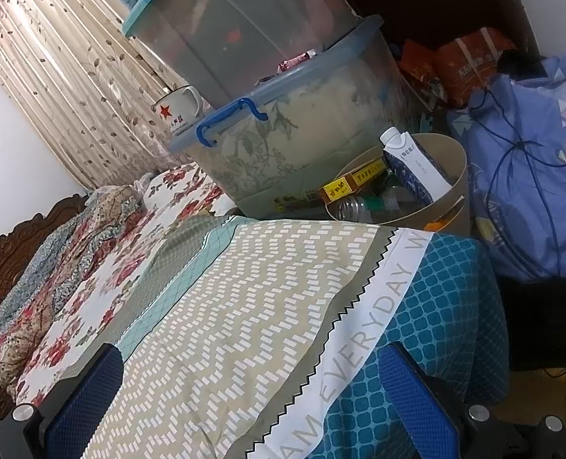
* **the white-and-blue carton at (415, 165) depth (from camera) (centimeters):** 37.2
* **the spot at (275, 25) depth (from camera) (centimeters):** 47.2
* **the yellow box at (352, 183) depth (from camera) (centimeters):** 38.7
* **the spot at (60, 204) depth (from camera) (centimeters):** 206.4
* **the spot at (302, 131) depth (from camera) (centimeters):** 52.7
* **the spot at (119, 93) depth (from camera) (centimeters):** 143.2
